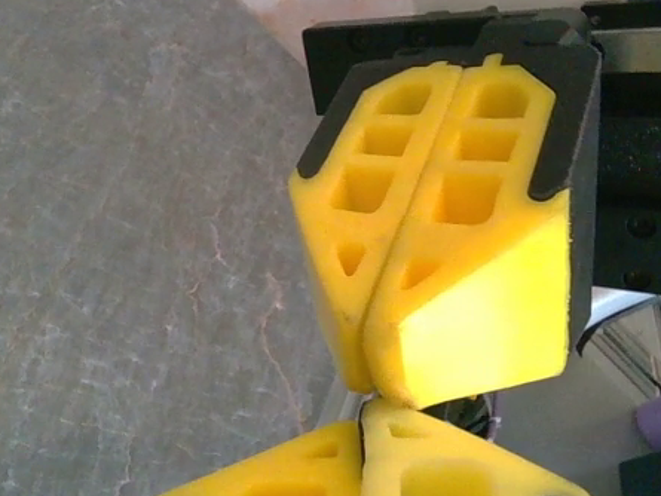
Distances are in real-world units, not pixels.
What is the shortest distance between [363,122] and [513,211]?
0.123 feet

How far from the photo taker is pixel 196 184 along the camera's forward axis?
1.681ft

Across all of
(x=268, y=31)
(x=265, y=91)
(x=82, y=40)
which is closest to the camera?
(x=82, y=40)

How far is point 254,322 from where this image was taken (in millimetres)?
477

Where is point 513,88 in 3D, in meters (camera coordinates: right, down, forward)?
(0.033, -0.029, 0.104)

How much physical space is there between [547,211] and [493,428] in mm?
560

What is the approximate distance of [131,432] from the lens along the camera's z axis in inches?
14.69

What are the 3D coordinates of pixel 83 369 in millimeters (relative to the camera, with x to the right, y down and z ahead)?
(-153, 75, 374)

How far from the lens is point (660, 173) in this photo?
0.417ft

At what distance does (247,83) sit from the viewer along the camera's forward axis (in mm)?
634

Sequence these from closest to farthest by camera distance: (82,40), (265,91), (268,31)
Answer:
(82,40)
(265,91)
(268,31)

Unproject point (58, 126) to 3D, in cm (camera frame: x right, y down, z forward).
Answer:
(-20.7, -9.3, 44.9)

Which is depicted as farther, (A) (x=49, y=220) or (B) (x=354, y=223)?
(A) (x=49, y=220)

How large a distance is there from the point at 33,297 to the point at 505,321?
0.358 metres

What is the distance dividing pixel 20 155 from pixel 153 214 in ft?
0.334

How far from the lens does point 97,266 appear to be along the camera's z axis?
0.414 meters

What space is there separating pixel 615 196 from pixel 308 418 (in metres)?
0.371

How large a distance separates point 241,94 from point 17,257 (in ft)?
1.011

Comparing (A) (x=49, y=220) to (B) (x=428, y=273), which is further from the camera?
(A) (x=49, y=220)

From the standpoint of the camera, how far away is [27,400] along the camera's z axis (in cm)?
34.5

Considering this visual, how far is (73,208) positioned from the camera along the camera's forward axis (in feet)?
1.390

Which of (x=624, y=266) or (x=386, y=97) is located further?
(x=624, y=266)

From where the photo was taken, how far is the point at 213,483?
0.234 feet
